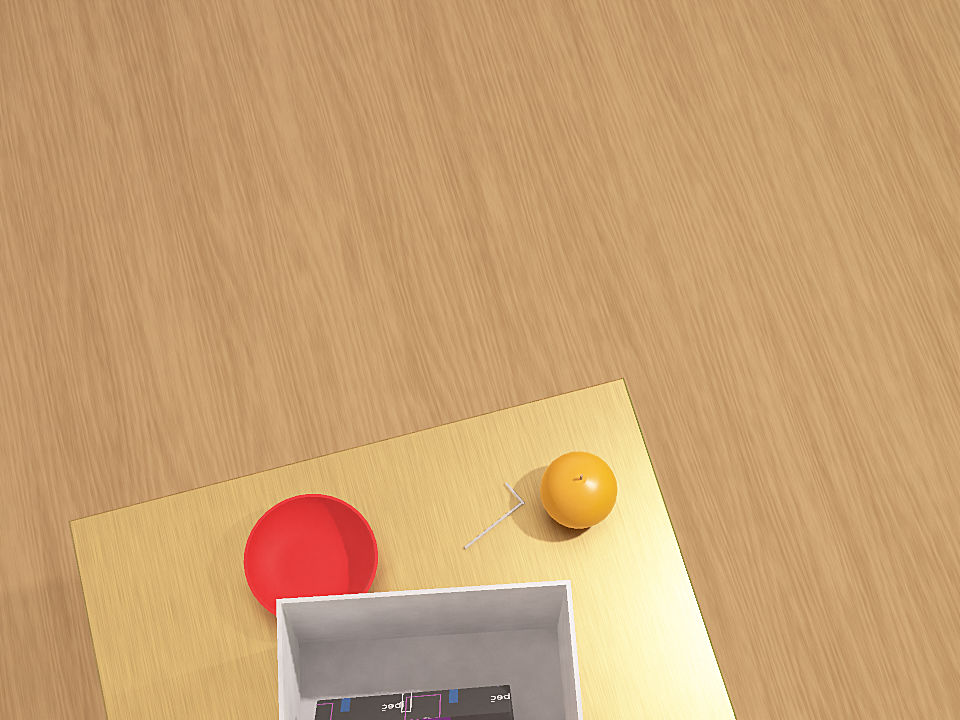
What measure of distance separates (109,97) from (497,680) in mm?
1653

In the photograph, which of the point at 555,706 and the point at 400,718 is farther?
the point at 555,706

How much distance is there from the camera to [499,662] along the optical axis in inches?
63.80

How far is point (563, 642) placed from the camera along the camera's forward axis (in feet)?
5.116

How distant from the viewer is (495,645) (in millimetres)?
1627

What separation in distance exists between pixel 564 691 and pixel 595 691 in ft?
0.136

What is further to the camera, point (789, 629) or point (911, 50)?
point (911, 50)

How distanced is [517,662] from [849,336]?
1314 mm

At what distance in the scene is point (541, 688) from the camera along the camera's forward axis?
5.286 feet

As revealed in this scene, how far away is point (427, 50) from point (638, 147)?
41.5 cm

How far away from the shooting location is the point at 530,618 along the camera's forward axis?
159.0cm

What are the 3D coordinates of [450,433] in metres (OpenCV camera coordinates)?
(-0.030, 0.075, 1.712)

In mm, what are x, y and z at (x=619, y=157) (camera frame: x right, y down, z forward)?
(240, -349, 2880)

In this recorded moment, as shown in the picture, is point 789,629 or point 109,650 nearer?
point 109,650

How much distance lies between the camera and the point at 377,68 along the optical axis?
2944mm

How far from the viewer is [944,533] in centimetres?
263.1

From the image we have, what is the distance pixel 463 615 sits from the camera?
5.119 feet
